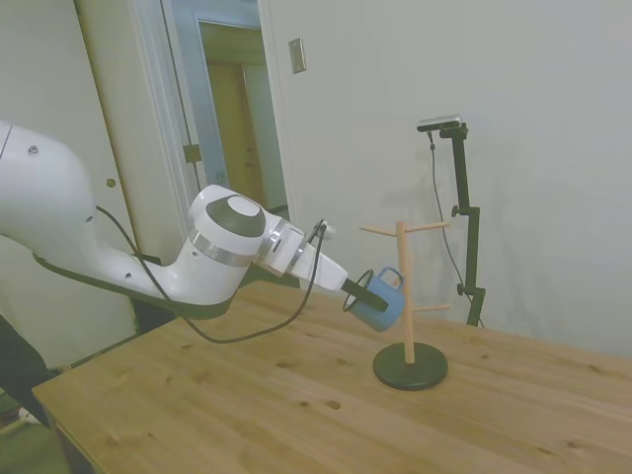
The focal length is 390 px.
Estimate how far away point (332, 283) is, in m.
0.548
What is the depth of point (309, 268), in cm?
55.0
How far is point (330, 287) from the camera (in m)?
0.549
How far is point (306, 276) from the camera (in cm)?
54.9
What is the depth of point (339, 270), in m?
0.550
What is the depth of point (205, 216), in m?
0.512
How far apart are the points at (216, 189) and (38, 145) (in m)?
0.258
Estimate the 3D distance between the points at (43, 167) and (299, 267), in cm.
31.7
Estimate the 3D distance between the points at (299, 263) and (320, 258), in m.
0.031
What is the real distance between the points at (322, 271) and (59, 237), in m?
0.315
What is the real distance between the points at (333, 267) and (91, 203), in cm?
30.7
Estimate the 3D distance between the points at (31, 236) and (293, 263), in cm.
30.8
